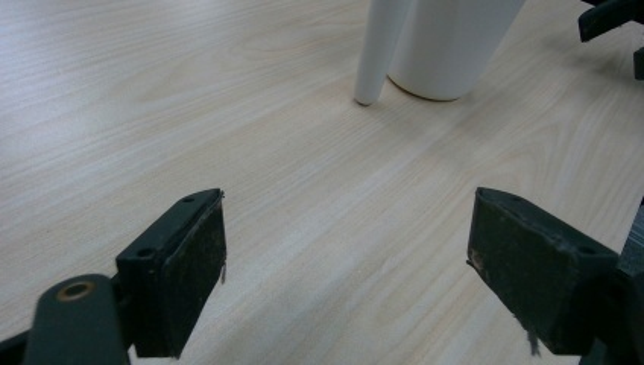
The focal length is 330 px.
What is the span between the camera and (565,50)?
0.341 m

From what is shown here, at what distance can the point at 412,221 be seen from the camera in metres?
0.170

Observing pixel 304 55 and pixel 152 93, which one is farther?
pixel 304 55

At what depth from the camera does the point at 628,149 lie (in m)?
0.241

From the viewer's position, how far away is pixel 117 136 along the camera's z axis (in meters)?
0.176

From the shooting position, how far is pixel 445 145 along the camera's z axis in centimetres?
21.3

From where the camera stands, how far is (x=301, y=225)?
158 mm

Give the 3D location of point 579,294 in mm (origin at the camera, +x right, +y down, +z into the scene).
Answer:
(49, 21, 62)

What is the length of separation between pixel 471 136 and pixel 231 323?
0.188 metres

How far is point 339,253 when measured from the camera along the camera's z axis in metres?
0.152

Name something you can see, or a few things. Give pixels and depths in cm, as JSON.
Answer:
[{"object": "cup", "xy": [447, 46], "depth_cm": 21.4}, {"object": "stick", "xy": [377, 52], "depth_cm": 19.5}]

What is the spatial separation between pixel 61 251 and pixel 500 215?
0.523ft

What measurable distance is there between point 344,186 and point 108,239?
0.112 m

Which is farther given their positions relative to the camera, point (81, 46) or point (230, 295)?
point (81, 46)

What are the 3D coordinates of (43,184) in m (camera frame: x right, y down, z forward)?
(-0.129, 0.001, 0.151)

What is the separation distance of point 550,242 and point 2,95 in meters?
0.258

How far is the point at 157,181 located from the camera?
0.161m

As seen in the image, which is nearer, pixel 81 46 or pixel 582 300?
pixel 582 300
